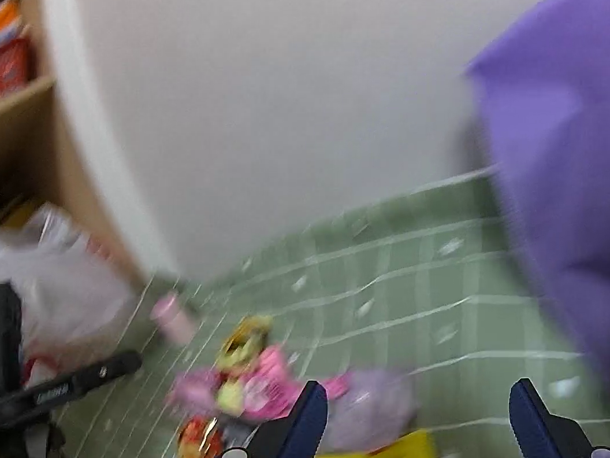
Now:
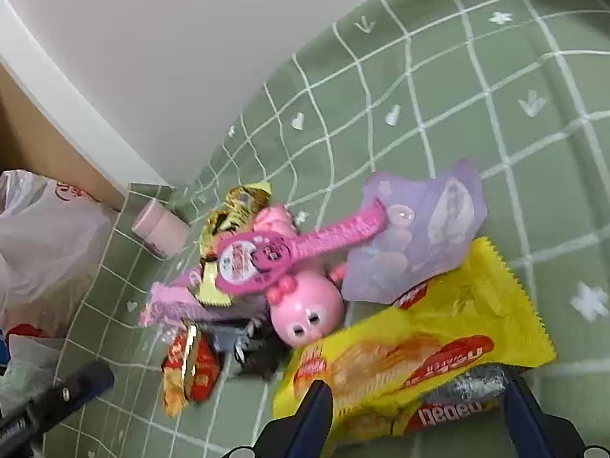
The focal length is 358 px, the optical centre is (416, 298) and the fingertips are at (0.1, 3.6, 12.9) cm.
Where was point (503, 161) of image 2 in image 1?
[426, 366]
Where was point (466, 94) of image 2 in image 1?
[413, 310]
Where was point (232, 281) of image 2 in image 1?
[251, 409]
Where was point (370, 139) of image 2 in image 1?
[349, 318]
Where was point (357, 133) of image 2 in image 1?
[341, 308]
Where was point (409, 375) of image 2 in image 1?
out of view
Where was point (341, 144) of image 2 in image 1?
[329, 313]
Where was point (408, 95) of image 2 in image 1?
[379, 295]
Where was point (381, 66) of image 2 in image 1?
[367, 260]
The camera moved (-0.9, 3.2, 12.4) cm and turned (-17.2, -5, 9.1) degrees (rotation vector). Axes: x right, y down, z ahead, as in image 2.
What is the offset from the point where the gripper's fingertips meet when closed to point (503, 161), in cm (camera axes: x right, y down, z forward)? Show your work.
Match in image 1: (426, 366)
Lens distortion: too large to triangulate
Depth by eye ≈ 16.0 cm
Right of the camera ≈ 4.2 cm
Down from the camera ≈ -6.6 cm
From the fingertips = (right, down, depth) - fingertips = (4.2, -6.6, 16.0) - (0.1, 3.6, 12.9) = (4.1, -10.2, 3.1) cm
Between the fingers? no
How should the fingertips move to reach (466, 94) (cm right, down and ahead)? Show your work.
Match in image 1: (413, 310)
Lens distortion: too large to triangulate
Depth by eye ≈ 17.8 cm
Right of the camera ≈ 2.8 cm
Down from the camera ≈ -11.5 cm
From the fingertips = (right, down, depth) - fingertips = (2.8, -11.5, 17.8) - (0.1, 3.6, 12.9) = (2.7, -15.1, 4.9) cm
Between the fingers? no
